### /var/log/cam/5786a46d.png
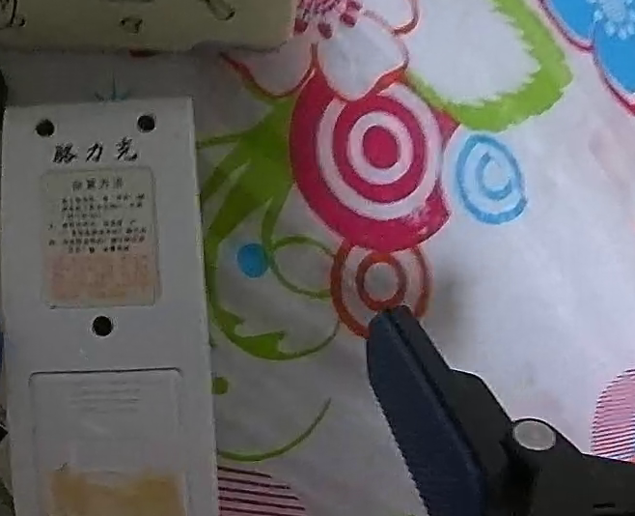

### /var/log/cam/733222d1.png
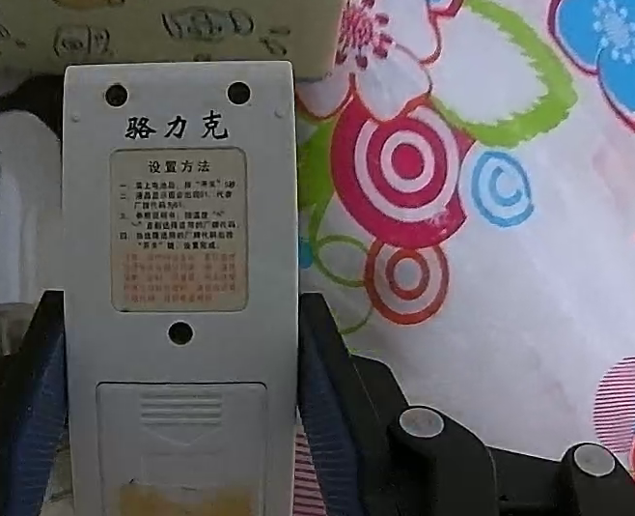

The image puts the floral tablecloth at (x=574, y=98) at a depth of 22 centimetres.
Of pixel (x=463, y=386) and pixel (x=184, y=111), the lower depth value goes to pixel (x=184, y=111).
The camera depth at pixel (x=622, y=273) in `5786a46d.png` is 19 centimetres.
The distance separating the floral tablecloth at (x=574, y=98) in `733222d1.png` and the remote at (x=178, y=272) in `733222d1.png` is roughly 18 centimetres.
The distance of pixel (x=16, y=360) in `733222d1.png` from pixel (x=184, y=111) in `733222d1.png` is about 5 centimetres.
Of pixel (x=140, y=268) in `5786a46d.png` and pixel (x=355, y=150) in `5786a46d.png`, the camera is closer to pixel (x=140, y=268) in `5786a46d.png`.
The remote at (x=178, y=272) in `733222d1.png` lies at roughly 10 centimetres from the camera.
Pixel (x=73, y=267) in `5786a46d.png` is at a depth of 12 centimetres.
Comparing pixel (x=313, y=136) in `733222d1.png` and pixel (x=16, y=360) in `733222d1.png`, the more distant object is pixel (x=313, y=136) in `733222d1.png`.
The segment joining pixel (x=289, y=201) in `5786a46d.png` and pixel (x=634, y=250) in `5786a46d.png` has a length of 12 centimetres.
